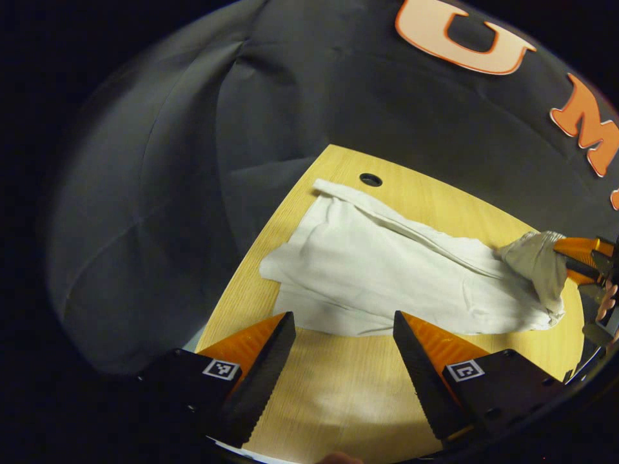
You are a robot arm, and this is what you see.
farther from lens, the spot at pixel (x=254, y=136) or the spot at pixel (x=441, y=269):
The spot at pixel (x=254, y=136).
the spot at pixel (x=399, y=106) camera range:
38.1 cm.
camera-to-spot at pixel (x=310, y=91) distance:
40.2 cm.
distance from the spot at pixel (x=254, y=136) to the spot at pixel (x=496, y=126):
61.7 cm.
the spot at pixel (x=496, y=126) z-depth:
27.8 cm.
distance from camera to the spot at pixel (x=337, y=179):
44.8 cm.
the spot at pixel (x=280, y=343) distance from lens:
10.9 cm.
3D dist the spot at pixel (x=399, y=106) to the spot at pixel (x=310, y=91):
22.4 cm.
